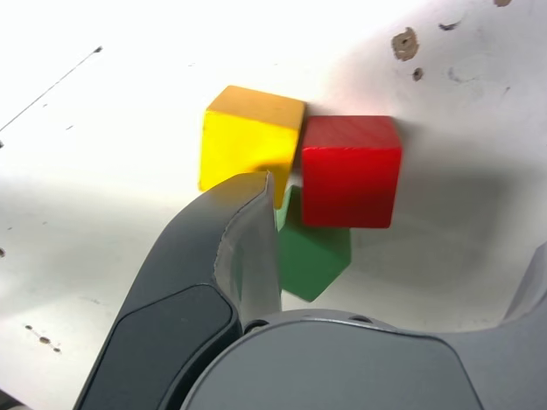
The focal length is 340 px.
### At what distance from the camera does the green cube at pixel 312,255 appear? Reply in plain English.
Maybe 16.9 centimetres.

### At what distance from the camera does the yellow cube at pixel 250,141 appear? Reply in plain English.
That's 14.0 centimetres.

### What depth would a depth sensor at the camera report for the spot at 538,241? Reply in plain English.
The depth is 19.3 centimetres.

### How much distance lies between the red cube at pixel 352,170 and the spot at 20,241, point to point? Reply in plain English.
They're about 25.8 centimetres apart.

### Which one is closer to the lens, the spot at 20,241 or the red cube at pixel 352,170, in this image? Reply in plain English.
The nearer one is the red cube at pixel 352,170.

